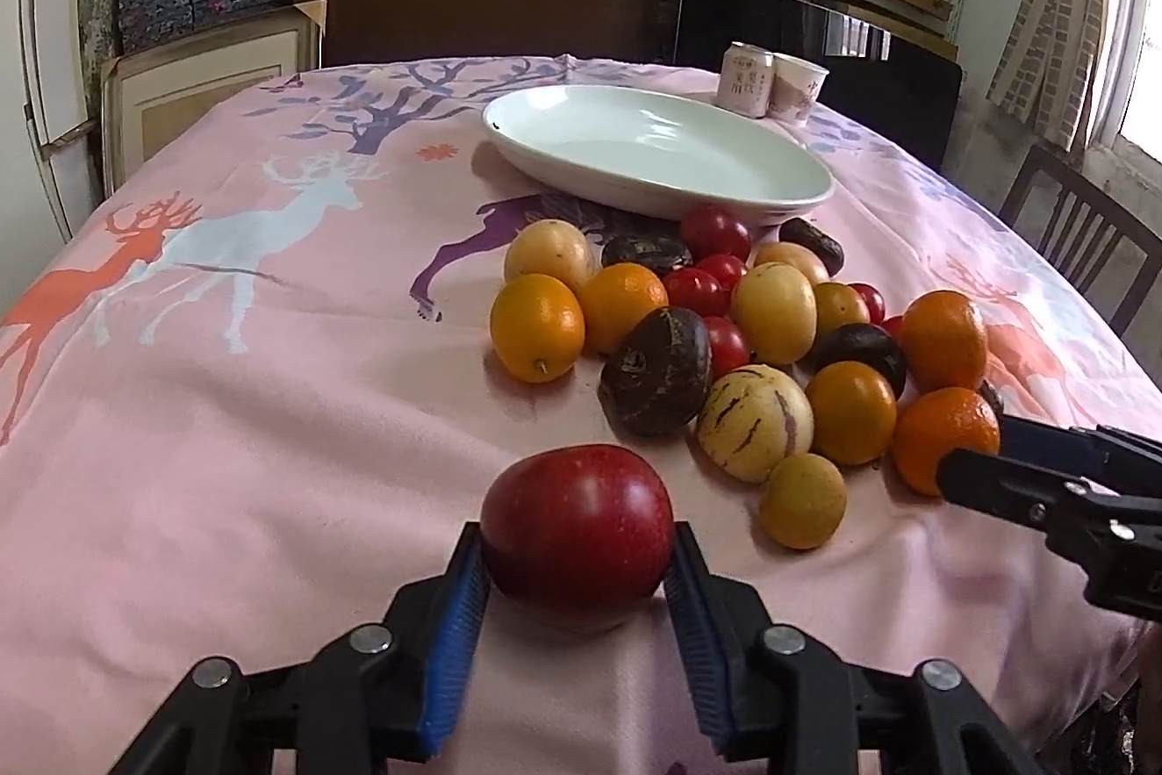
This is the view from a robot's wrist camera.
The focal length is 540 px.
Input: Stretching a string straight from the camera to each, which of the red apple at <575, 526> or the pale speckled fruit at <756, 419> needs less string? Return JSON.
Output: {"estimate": "the red apple"}
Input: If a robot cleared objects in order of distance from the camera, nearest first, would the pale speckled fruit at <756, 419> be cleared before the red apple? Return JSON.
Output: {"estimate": "no"}
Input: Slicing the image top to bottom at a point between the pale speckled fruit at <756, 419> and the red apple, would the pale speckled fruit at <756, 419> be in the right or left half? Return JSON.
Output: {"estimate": "right"}
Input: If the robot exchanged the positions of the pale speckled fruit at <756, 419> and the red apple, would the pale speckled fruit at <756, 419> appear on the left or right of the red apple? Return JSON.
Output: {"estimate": "left"}
